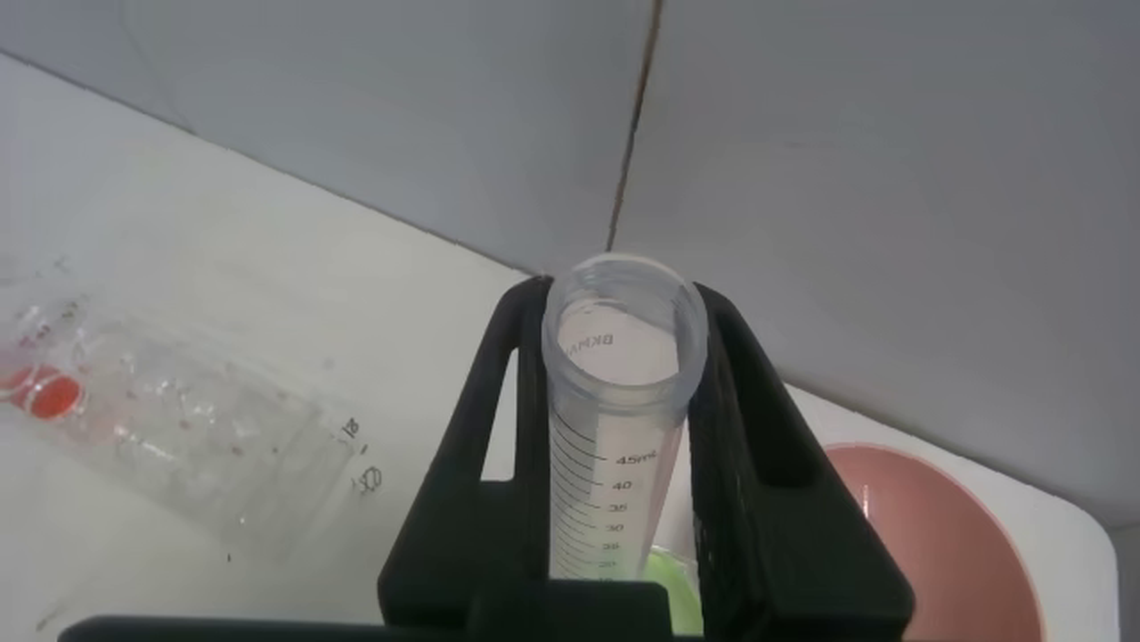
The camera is 15.1 inches above the tabletop.
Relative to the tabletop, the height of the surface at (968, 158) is 8.5 inches.
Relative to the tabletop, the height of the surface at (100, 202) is 0.0 inches.
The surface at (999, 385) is 3.2 inches above the tabletop.
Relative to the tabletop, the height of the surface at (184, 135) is 0.0 inches.
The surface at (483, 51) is 7.4 inches above the tabletop.
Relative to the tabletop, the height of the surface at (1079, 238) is 7.7 inches.
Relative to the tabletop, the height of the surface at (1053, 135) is 9.3 inches.
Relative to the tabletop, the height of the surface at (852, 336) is 2.9 inches.
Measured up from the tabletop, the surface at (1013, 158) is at 8.7 inches.
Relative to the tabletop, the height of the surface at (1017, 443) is 1.3 inches.
